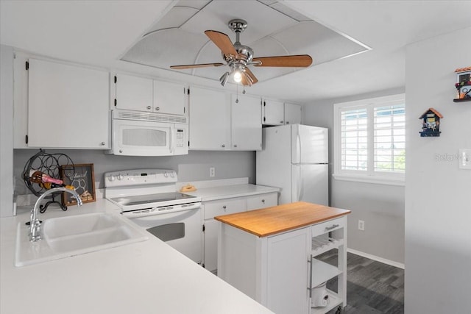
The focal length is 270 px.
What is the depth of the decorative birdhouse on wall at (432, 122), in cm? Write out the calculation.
Edges: (430, 107), (430, 137)
True size ≈ 20.5 cm
Apparent size = 137 - 107 = 30 px
Depth = focal length × true size / apparent size = 270 × 20.5 / 30 = 184.5 cm
